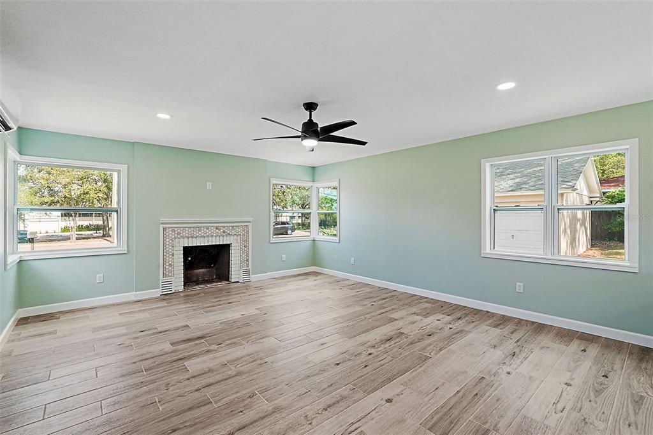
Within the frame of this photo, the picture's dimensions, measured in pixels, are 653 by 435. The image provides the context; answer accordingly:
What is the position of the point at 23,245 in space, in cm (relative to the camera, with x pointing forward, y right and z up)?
(425, -415, -39)

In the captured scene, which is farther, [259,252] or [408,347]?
[259,252]

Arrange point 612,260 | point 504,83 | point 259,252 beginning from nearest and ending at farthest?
point 504,83, point 612,260, point 259,252

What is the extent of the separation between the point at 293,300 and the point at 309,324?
1120mm

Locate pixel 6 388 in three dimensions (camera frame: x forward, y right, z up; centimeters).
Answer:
(244, -251, -134)

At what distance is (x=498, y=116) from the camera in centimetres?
372

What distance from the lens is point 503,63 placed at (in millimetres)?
2443

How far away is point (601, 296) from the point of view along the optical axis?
3.50 meters

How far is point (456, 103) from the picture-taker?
3285 mm

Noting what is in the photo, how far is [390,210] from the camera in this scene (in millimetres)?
5727

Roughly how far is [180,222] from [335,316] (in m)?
3.26

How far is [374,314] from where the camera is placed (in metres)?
4.25

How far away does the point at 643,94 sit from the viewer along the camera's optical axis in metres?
3.05

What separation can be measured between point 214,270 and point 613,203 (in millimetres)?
6329

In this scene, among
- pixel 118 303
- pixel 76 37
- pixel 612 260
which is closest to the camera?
pixel 76 37

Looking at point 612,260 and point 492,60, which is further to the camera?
point 612,260

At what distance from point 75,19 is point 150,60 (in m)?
0.53

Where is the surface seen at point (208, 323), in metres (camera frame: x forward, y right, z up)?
(3.92, -1.49, -1.34)

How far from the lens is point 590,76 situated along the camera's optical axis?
267cm

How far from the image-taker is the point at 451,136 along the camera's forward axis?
4.68 metres

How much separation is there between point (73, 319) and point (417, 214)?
5.20 m

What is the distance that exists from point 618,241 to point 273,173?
5.61 metres

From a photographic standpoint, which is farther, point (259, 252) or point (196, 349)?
point (259, 252)
